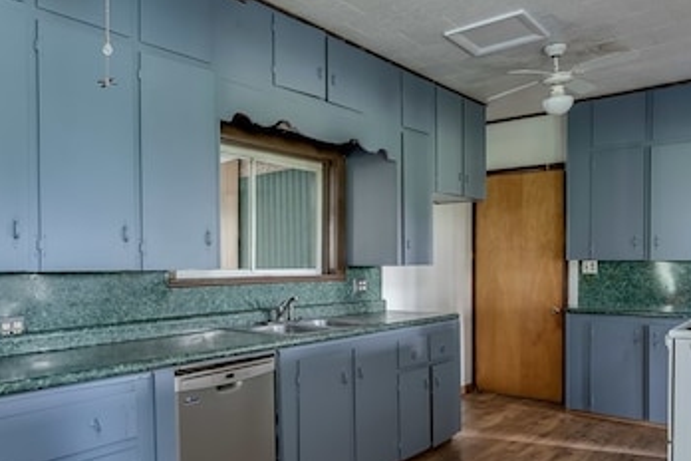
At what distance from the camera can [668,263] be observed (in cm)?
545

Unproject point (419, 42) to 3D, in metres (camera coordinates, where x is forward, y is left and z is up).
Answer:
(4.13, -0.48, 1.25)

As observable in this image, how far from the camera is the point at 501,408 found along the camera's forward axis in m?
5.54

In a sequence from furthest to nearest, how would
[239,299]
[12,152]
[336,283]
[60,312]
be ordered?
[336,283] → [239,299] → [60,312] → [12,152]

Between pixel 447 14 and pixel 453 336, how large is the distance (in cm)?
224

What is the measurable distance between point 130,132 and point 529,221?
4.37 m

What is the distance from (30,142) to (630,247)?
15.9 ft

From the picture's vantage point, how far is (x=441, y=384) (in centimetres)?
431

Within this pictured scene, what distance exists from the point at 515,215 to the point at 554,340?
49.6 inches

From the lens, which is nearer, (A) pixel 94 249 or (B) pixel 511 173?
(A) pixel 94 249

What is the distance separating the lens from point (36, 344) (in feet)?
8.06

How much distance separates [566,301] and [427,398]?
230 centimetres

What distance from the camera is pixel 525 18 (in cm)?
374

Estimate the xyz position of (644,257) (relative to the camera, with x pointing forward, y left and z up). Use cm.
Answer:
(532, -250, -24)

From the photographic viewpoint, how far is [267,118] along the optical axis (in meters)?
3.40

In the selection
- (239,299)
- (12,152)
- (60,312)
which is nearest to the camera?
(12,152)

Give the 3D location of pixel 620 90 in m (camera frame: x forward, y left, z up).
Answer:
(5.43, -2.32, 1.18)

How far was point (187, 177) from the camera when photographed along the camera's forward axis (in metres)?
2.87

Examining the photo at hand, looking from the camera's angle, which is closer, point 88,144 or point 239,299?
point 88,144

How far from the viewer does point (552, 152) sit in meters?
5.98

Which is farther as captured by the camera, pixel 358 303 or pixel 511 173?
pixel 511 173

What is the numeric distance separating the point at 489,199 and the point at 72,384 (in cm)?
493

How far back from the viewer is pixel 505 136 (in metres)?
6.30
